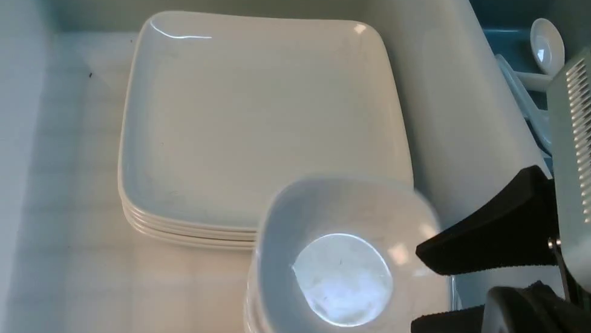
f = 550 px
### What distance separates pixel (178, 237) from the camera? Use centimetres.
41.1 centimetres

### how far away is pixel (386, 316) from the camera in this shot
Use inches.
13.6 inches

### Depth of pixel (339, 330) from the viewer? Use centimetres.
33.9 centimetres

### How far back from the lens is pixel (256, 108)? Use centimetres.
48.3 centimetres

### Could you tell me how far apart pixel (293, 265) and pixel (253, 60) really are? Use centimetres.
23.1 centimetres

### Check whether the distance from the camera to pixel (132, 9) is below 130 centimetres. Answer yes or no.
yes

